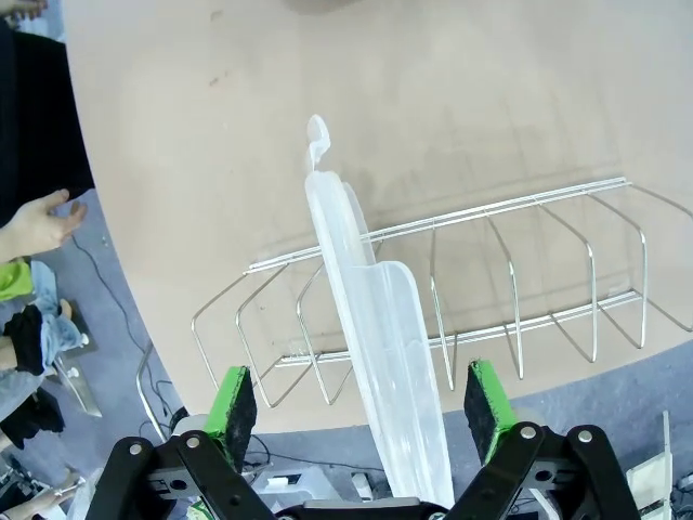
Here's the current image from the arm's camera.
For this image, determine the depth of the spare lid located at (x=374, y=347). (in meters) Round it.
0.13

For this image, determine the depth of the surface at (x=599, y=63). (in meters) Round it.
0.21

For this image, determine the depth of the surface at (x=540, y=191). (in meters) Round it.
0.25

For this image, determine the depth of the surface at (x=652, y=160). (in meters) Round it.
0.22

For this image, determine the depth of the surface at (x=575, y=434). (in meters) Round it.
0.09

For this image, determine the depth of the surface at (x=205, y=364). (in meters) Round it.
0.36

